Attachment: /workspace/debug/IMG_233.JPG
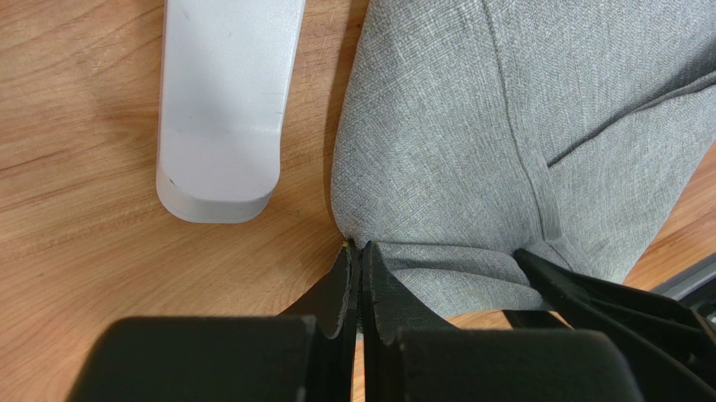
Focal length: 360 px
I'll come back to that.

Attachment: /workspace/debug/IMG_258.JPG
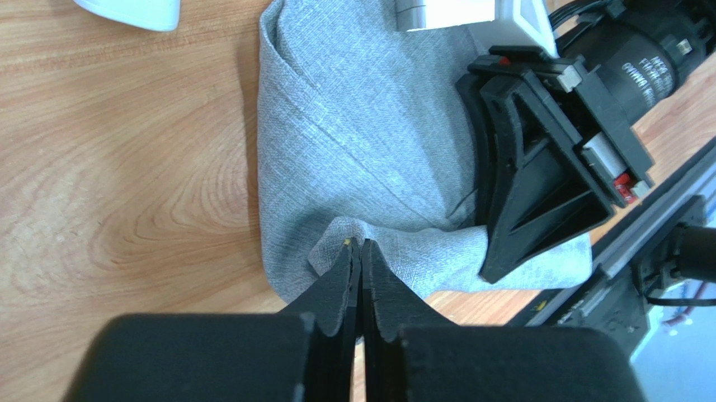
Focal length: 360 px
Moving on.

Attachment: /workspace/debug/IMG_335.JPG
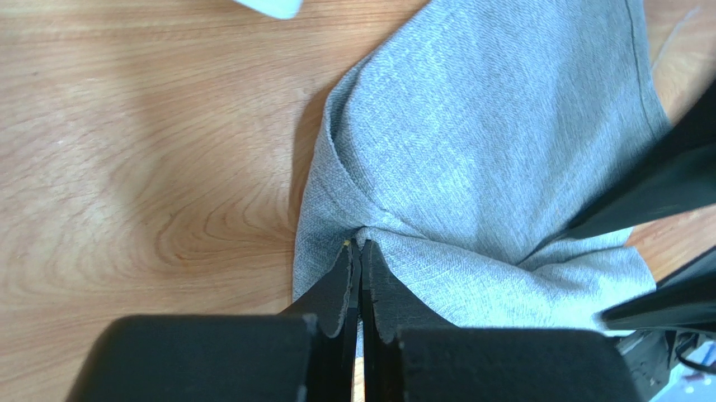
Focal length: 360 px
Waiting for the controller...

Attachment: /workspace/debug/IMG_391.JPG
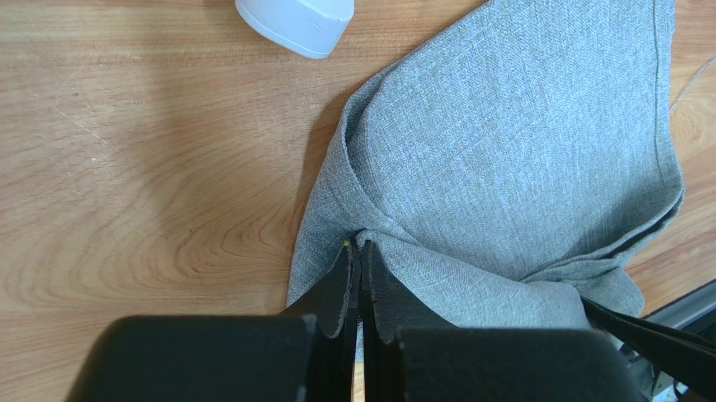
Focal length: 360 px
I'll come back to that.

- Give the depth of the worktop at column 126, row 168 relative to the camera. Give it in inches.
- 4.4 inches
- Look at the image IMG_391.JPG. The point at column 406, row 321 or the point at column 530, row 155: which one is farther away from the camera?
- The point at column 530, row 155
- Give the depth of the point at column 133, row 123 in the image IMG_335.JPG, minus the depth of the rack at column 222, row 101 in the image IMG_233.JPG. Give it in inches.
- 0.9 inches
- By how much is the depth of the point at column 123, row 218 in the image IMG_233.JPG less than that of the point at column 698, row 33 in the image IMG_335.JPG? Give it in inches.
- 5.7 inches
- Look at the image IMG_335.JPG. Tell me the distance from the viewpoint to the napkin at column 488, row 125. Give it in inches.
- 7.0 inches
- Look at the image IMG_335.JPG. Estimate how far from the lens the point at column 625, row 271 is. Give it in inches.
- 9.3 inches
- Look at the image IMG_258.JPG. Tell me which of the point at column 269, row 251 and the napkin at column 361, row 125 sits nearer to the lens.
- The point at column 269, row 251
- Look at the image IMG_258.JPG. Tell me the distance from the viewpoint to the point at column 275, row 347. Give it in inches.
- 1.2 inches
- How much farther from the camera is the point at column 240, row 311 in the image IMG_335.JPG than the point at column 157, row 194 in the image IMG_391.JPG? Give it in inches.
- 1.0 inches
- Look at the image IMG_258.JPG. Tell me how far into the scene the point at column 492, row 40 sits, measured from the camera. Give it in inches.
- 7.7 inches
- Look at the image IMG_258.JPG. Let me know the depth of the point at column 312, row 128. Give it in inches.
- 6.7 inches
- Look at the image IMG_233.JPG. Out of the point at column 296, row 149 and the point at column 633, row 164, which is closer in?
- The point at column 296, row 149
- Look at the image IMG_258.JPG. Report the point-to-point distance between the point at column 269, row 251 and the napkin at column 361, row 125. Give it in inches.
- 3.1 inches
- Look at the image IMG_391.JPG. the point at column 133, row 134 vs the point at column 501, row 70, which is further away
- The point at column 501, row 70
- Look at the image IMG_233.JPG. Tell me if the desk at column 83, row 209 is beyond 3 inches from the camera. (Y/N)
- Y
